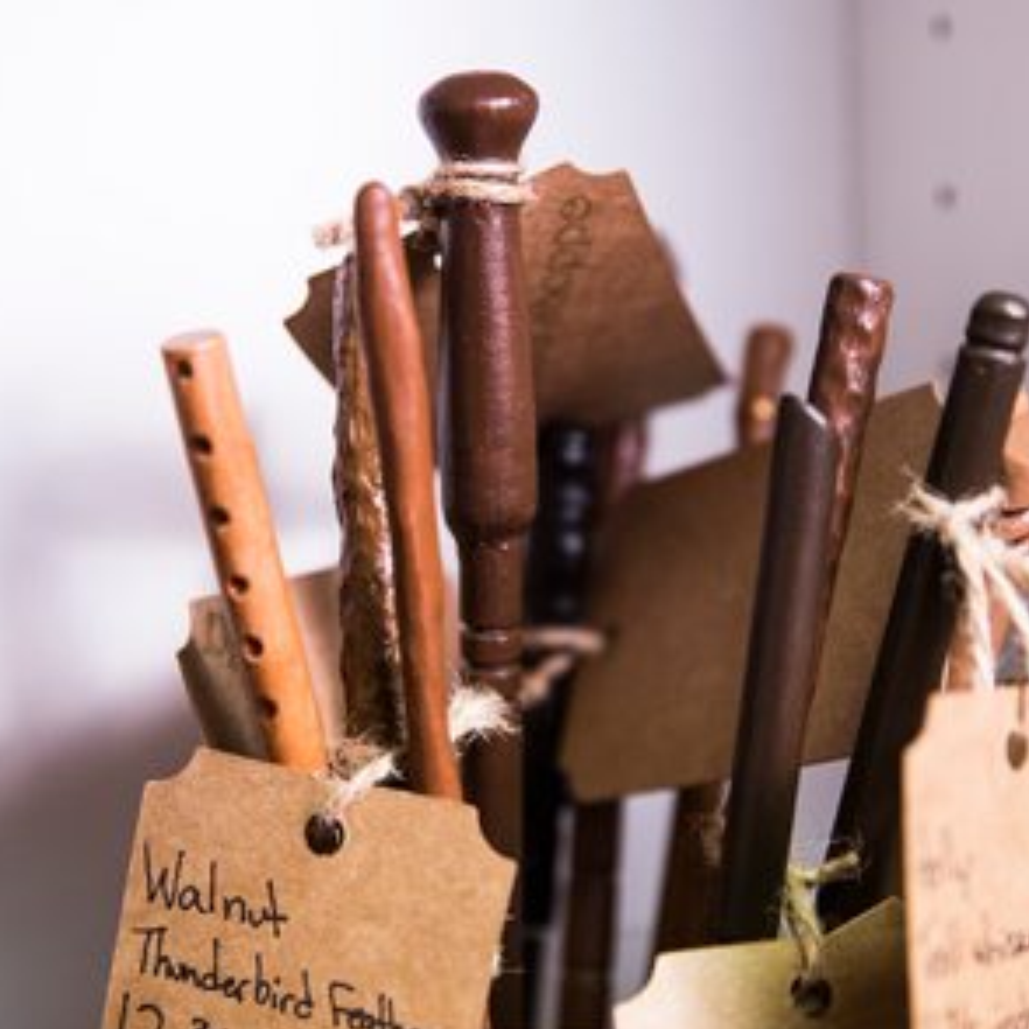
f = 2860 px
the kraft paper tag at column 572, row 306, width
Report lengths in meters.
0.055 metres
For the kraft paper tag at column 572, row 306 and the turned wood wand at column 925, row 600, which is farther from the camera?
the kraft paper tag
